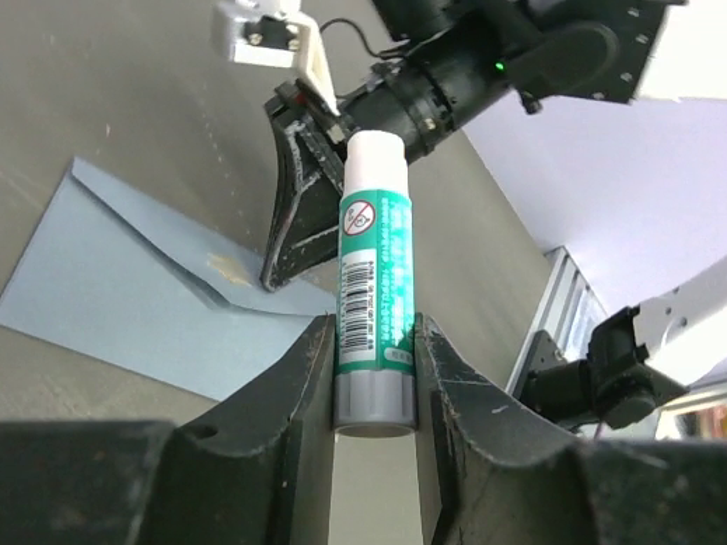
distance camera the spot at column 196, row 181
37.9 cm.
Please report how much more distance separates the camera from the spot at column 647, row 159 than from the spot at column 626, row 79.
41.1 cm.
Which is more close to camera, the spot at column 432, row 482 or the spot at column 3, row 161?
The spot at column 432, row 482.
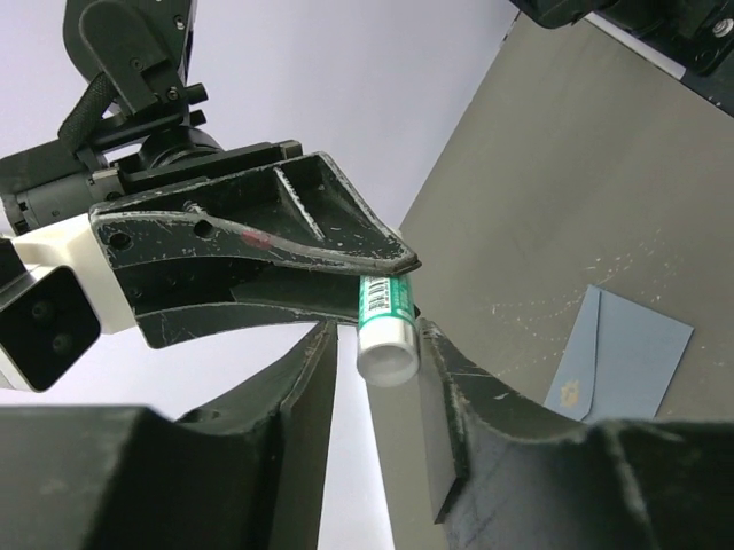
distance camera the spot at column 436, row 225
76.0 cm.
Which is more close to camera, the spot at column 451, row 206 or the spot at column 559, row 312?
The spot at column 559, row 312.
